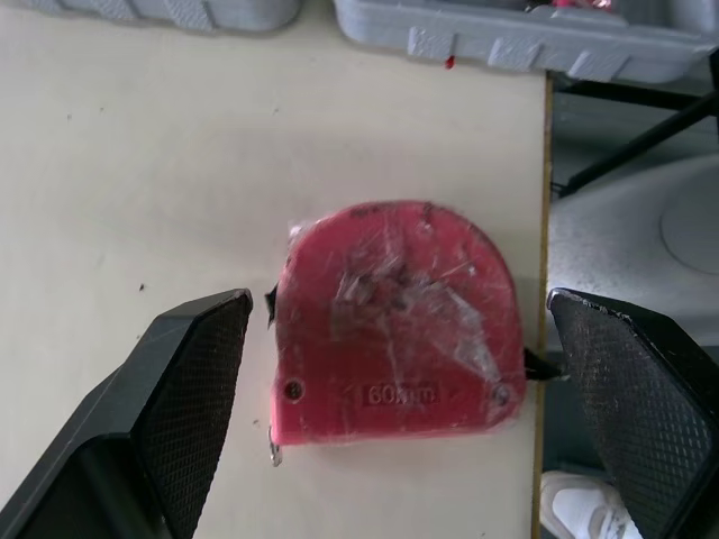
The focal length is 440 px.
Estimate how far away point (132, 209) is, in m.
0.13
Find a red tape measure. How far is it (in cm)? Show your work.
Pixel: (394, 319)
Edges: (276, 340), (516, 301)
Size in pixels = √((516 − 276)² + (340 − 301)²) = 243 px
True size ≈ 5.4 cm
Distance from the camera = focal length × true size ÷ size in pixels = 440 × 5.4 ÷ 243 = 9.8 cm
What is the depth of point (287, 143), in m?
0.14
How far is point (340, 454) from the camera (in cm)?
10.7
